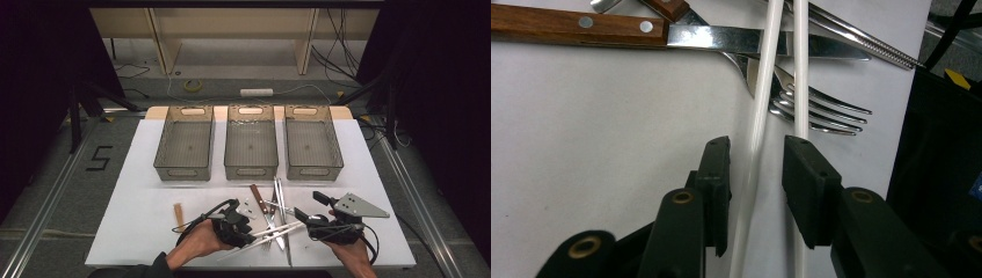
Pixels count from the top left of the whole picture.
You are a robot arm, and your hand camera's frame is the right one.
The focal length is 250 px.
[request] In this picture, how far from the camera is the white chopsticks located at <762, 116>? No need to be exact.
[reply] Maybe 12cm.
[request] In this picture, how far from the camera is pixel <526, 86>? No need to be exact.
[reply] Maybe 12cm.
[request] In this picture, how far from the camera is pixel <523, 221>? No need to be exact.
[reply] Maybe 10cm.
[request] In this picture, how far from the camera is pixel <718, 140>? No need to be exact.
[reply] Maybe 10cm.
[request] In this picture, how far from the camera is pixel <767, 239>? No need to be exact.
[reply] Maybe 11cm.
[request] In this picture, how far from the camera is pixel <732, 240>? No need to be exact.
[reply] Maybe 11cm.
